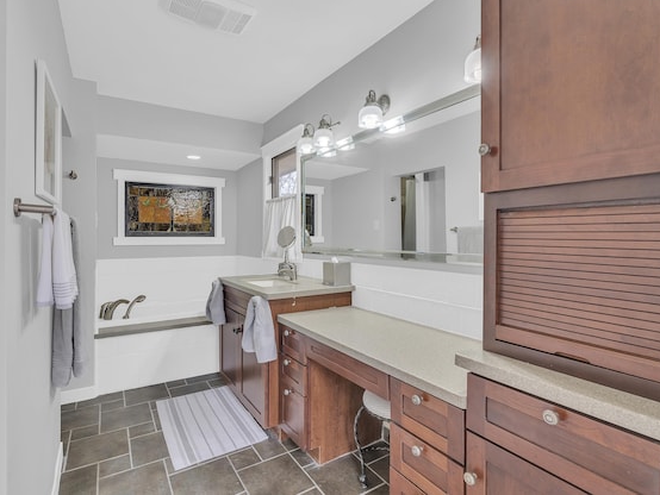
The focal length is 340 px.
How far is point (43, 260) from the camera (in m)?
1.241
